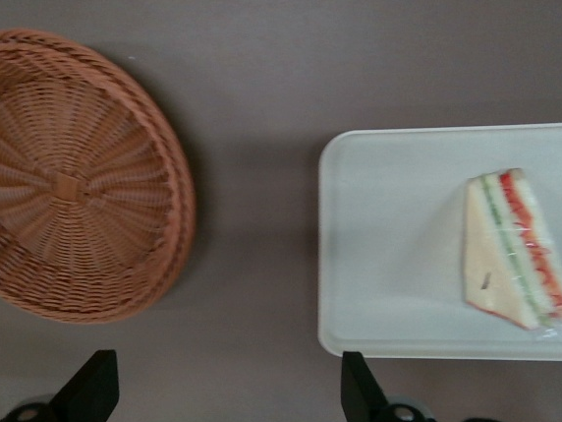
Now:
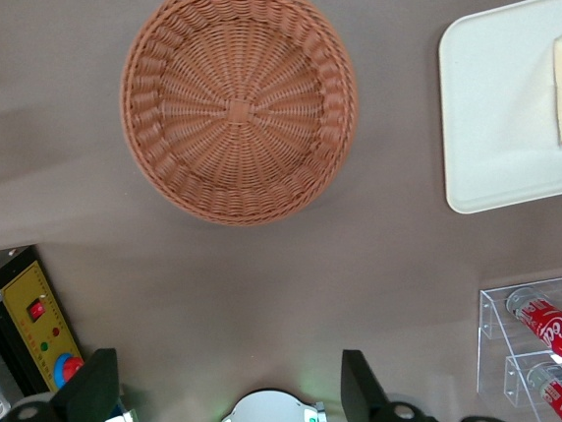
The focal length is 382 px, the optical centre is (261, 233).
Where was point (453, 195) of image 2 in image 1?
[329, 330]
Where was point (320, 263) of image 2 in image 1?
[169, 369]
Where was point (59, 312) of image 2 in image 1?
out of view
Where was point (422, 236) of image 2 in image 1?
[291, 367]
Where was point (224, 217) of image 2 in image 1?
[34, 308]
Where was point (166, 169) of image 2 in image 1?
out of view
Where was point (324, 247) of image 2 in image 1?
[174, 353]
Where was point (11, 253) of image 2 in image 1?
out of view
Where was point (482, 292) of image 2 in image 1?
out of view
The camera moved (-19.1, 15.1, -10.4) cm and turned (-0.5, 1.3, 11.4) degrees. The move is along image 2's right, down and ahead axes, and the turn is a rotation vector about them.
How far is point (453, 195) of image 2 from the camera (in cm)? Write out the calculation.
In image 1: (329, 330)
Lens distortion: small
With the camera's turn undone = (329, 330) rotated by (0.5, -1.3, -11.4) degrees = (337, 312)
Disparity in y = 312 - 195 = 117 px
Pixels from centre = 312 - 233 = 79 px
Depth = (focal length * move down - pixels from centre * move ahead) / disparity = (382 * 15.1 - 79 * (-10.4)) / 117 = (5768.2 - (-821.6)) / 117 = 6589.8 / 117 = 56.3 cm
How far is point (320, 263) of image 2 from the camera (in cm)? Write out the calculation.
In image 1: (169, 369)
Lens distortion: small
With the camera's turn undone = (169, 369) rotated by (0.5, -1.3, -11.4) degrees = (189, 382)
Disparity in x = 189 - 320 = -131 px
Pixels from centre = 189 - 261 = -72 px
Depth = (focal length * move right - pixels from centre * move ahead) / disparity = (382 * (-19.1) - (-72) * (-10.4)) / (-131) = (-7296.2 - 748.8) / (-131) = -8045 / (-131) = 61.4 cm
